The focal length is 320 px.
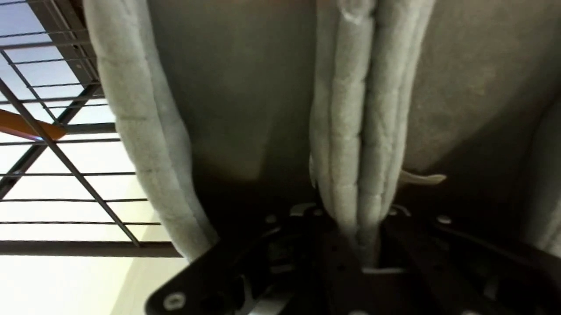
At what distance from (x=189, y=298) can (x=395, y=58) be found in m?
0.087

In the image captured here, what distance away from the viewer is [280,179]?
14.3cm

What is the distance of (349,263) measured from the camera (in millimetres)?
89

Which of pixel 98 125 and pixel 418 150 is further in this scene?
pixel 98 125

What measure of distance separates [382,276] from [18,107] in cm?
20.4

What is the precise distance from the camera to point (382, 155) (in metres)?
0.105

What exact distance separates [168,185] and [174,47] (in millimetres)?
49

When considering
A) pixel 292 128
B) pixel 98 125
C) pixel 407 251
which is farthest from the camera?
pixel 98 125

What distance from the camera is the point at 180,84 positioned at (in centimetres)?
12.3

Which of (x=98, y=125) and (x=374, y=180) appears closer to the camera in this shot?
(x=374, y=180)

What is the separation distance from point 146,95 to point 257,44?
0.042 metres

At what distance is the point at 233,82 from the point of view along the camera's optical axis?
0.122 metres

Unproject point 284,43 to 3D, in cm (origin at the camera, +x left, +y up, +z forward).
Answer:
(-0.1, 4.1, 11.3)

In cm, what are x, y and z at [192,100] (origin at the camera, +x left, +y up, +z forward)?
(3.5, 2.3, 12.7)

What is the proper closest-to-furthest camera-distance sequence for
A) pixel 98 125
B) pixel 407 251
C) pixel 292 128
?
pixel 407 251
pixel 292 128
pixel 98 125

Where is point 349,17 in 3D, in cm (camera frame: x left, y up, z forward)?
(-1.9, 4.0, 8.9)

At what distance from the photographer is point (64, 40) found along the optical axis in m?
0.475

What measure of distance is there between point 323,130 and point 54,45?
0.523 m

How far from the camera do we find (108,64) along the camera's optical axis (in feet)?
0.316

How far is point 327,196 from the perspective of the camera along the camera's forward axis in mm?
118

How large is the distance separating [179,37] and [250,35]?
0.98 inches

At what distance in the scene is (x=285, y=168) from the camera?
0.139m
